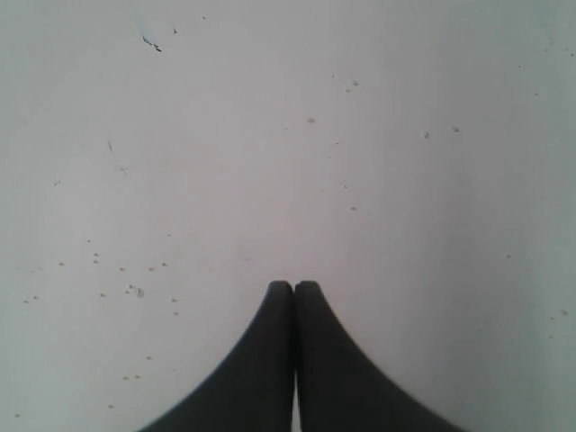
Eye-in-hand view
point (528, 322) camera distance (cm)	27.3
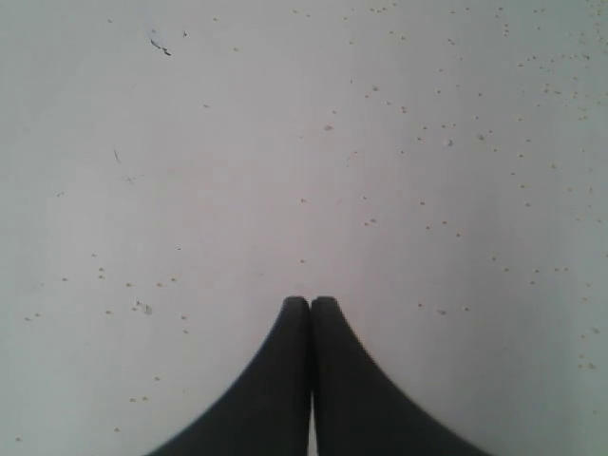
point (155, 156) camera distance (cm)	26.1
